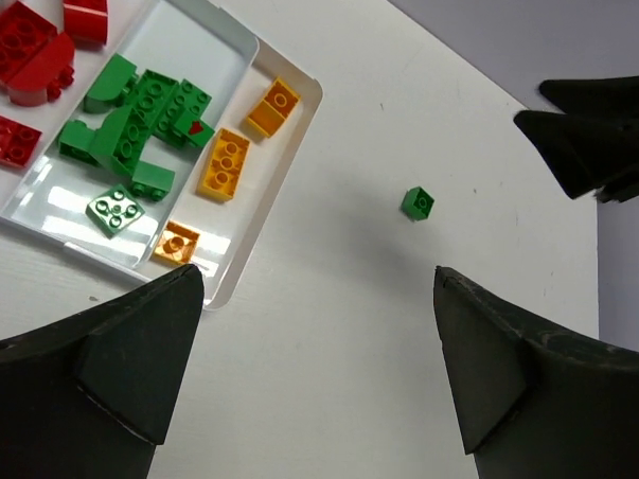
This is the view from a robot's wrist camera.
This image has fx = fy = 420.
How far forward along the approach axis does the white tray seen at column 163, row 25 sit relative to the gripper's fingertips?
12.9 inches
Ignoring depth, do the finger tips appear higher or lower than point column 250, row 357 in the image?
higher
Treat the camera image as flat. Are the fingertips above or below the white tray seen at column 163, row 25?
below
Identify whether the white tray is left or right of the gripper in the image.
left
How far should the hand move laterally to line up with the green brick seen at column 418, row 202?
right: 4.6 inches
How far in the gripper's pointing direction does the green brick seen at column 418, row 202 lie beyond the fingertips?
11.3 inches
